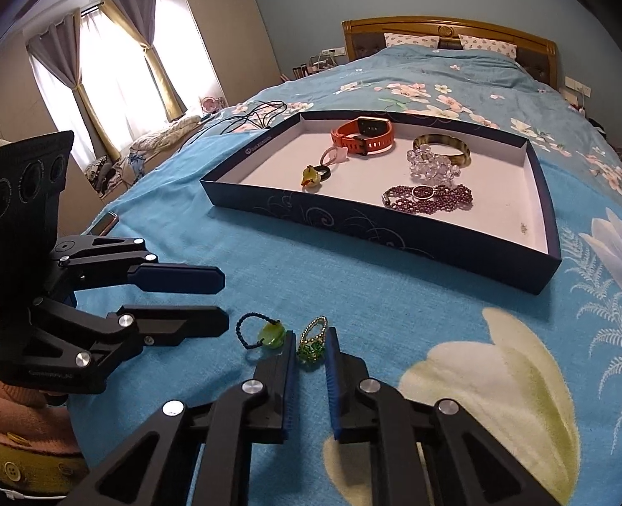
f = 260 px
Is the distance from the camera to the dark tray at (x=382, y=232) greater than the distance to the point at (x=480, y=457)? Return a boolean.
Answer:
True
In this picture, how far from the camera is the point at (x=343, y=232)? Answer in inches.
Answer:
~6.9 in.
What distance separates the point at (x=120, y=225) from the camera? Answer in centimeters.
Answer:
~30.9 cm.
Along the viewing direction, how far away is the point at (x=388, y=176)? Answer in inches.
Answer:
~8.5 in.
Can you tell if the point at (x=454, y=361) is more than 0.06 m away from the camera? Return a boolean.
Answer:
True
